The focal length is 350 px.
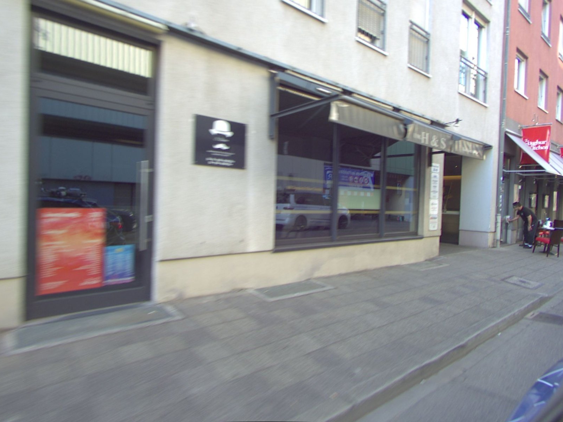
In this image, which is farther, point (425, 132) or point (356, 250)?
point (356, 250)

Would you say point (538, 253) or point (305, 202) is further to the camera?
point (538, 253)

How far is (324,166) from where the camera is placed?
11.0 metres

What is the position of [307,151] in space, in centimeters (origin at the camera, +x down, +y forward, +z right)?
(-176, 1078, 77)

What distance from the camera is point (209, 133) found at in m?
4.40

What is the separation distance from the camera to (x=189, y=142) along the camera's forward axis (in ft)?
14.0

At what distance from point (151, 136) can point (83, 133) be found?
7116mm

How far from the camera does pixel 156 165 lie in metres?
4.11

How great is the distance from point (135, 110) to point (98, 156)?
2.19 ft

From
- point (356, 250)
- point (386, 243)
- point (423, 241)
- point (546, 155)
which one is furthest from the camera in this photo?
point (546, 155)

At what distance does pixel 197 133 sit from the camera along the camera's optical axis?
4.29 metres

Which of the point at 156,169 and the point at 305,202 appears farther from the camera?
the point at 305,202

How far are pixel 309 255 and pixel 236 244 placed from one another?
1.49 metres

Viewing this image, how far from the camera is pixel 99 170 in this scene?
12.1ft

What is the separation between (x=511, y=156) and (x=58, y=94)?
1354cm

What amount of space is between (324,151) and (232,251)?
6.96 meters

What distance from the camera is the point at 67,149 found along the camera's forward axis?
13.6 m

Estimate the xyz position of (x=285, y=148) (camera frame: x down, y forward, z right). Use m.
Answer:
(-1.79, 10.44, 0.10)

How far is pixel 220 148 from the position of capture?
4.50 metres

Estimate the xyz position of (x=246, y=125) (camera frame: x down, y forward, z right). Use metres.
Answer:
(-1.13, 4.74, -0.48)

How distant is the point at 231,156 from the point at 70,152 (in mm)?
11986

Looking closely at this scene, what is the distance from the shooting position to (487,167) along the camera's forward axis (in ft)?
36.2

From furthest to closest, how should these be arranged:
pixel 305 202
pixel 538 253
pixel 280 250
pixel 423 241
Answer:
pixel 538 253 → pixel 305 202 → pixel 423 241 → pixel 280 250
